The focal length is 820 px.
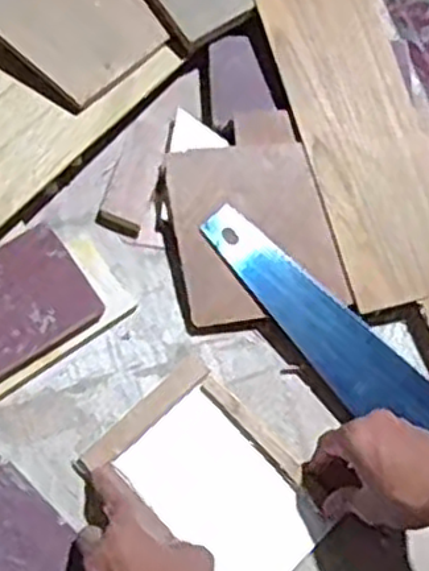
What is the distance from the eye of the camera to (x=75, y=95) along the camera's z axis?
0.729 metres

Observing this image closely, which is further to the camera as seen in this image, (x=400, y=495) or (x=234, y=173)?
(x=234, y=173)

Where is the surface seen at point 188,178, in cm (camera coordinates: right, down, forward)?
(-2.3, -9.3, 72.6)

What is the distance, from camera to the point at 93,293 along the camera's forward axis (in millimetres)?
691

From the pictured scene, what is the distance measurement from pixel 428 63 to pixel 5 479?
46.51 inches

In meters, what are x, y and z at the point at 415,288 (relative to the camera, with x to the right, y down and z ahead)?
(0.177, 0.003, 0.721)

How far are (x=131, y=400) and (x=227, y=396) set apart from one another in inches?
3.22

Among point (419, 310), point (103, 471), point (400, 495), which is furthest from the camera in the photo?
point (419, 310)

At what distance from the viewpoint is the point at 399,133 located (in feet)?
2.450

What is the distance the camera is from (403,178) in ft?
2.418

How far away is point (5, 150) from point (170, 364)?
231 mm

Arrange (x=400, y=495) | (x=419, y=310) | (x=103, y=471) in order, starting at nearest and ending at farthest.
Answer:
(x=400, y=495), (x=103, y=471), (x=419, y=310)

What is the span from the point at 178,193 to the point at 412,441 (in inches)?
11.53

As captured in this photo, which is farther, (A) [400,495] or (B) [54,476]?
(B) [54,476]

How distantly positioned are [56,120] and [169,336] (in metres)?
0.214

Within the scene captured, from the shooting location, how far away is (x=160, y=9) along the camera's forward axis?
30.05 inches

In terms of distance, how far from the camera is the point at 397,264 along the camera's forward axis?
0.724m

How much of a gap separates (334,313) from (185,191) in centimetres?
16.8

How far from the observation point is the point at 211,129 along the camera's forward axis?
755 mm

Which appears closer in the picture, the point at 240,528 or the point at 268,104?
the point at 240,528

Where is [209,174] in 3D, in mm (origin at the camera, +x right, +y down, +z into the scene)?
(-4, -97, 727)

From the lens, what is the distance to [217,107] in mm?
762

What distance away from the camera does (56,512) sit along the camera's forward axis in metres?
0.644
